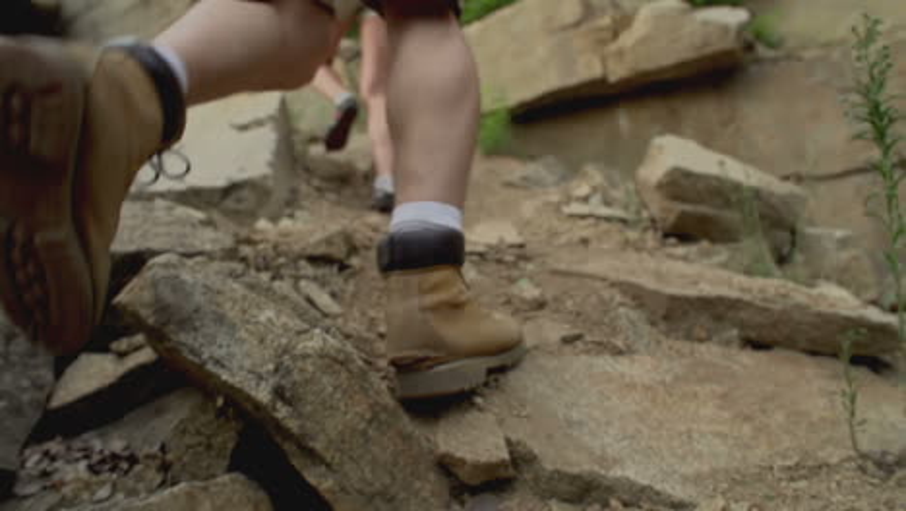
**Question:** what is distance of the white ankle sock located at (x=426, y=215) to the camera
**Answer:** 213.3 cm

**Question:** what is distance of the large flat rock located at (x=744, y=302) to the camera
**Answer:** 276.2 cm

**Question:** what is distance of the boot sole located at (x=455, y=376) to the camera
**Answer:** 215.4 cm

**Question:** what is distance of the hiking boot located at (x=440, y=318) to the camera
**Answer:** 216.0 cm

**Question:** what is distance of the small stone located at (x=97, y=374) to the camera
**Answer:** 215.2 cm

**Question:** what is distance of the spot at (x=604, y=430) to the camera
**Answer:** 221.0 cm

